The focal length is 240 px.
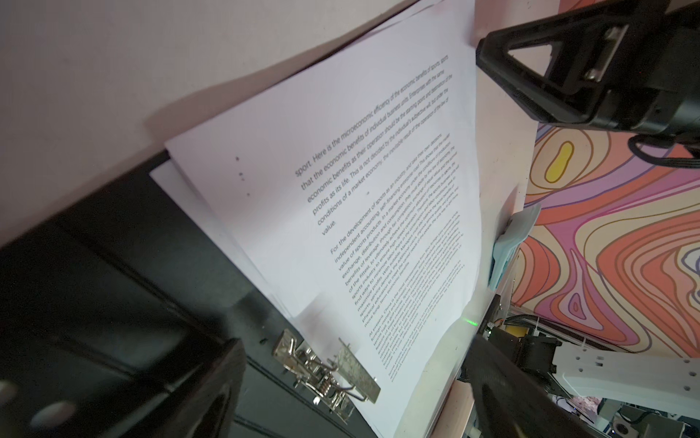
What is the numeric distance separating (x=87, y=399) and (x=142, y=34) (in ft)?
0.322

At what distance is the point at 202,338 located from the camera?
9.3cm

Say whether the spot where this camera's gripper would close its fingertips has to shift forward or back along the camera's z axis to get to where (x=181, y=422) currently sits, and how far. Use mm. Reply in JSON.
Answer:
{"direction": "back", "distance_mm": 33}

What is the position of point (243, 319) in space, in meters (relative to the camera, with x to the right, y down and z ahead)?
(-0.046, 0.041, 0.104)

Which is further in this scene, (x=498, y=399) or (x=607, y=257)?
(x=607, y=257)

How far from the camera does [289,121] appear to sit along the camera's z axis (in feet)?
0.320

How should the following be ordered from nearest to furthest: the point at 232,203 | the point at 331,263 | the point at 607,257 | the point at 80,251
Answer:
the point at 80,251
the point at 232,203
the point at 331,263
the point at 607,257

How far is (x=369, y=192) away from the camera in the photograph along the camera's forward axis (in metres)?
0.146

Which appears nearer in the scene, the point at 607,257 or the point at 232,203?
the point at 232,203

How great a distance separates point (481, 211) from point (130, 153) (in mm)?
352

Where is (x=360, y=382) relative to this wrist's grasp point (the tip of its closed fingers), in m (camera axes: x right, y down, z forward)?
(0.007, 0.065, 0.088)

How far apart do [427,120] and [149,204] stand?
16.7 cm

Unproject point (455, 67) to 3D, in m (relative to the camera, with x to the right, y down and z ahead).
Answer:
(0.080, -0.107, 0.188)

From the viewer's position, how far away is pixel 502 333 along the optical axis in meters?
0.508

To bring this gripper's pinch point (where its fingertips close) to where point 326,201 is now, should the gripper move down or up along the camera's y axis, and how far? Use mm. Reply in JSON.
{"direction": "up", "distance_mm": 57}

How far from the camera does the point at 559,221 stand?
609mm

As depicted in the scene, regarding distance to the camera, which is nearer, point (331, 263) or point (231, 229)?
point (231, 229)

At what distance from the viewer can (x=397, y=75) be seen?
0.464 feet

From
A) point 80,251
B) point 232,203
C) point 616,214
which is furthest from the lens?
point 616,214

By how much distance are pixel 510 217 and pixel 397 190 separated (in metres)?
0.430

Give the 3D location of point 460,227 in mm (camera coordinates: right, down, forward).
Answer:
(124, 13, 277)

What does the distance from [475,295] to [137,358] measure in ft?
1.474

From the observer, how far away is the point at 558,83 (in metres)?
0.175

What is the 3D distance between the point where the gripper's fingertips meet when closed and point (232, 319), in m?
0.050

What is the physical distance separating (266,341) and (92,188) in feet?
0.279

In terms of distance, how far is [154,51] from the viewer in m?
0.066

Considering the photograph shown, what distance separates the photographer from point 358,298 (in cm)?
16.1
